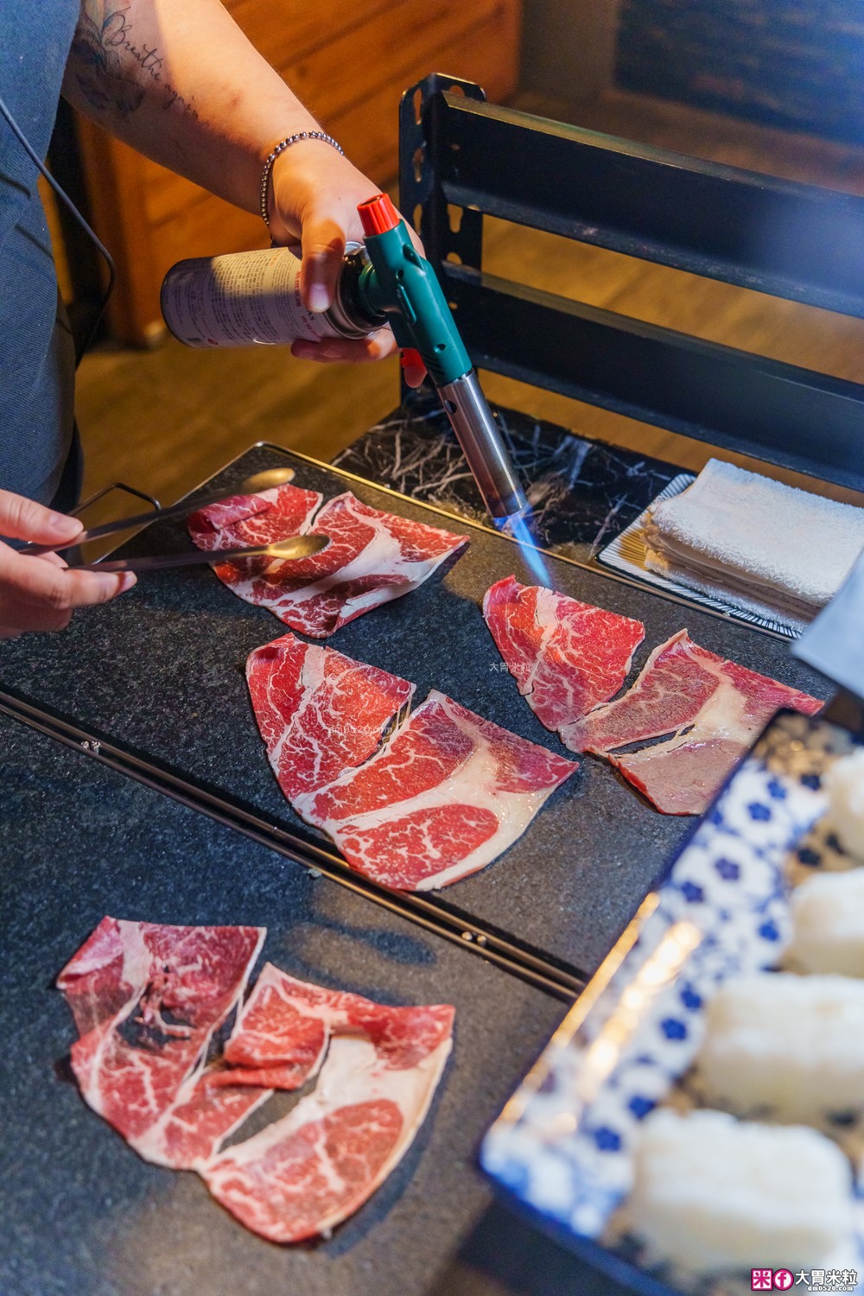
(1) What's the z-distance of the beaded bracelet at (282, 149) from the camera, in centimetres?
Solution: I'd estimate 105.9 cm.
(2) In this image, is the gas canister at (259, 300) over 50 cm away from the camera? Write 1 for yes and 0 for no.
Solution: 1
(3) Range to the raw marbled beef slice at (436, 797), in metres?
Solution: Estimated at 0.954 m.
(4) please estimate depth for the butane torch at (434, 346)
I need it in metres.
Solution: It's about 0.945 m away.
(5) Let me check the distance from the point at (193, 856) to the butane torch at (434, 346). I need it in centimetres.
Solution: Looks like 32.4 cm.
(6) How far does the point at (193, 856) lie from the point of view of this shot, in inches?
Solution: The point at (193, 856) sits about 36.4 in away.
